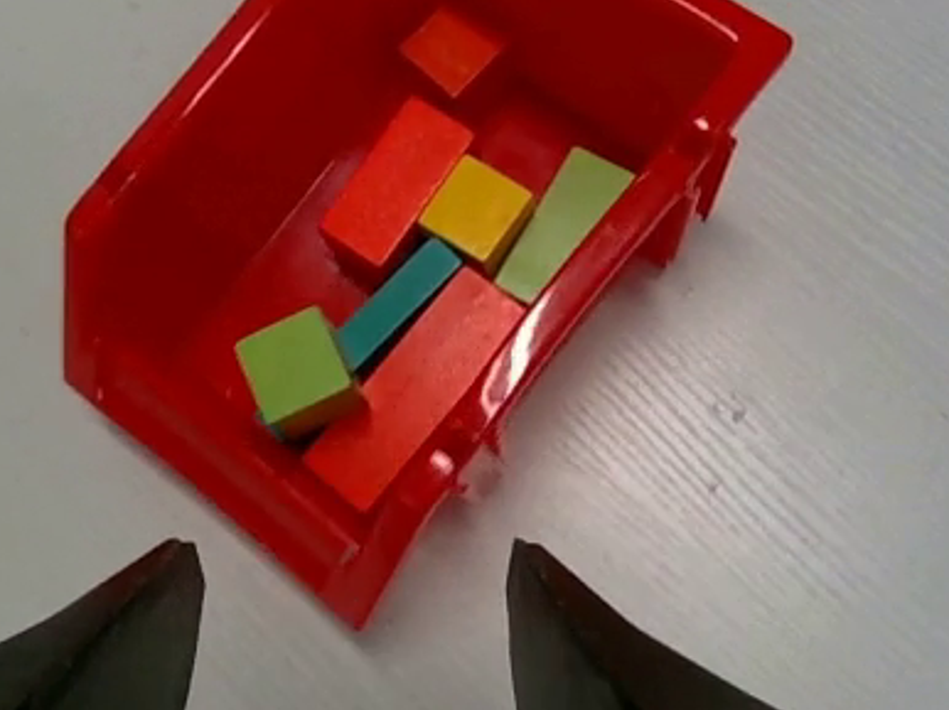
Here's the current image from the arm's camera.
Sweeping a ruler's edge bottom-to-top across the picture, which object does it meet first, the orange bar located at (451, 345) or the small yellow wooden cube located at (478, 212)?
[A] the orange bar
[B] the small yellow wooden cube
A

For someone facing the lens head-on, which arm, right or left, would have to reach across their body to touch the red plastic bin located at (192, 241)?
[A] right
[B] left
B

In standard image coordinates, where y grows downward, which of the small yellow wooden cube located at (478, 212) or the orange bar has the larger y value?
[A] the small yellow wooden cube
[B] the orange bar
B

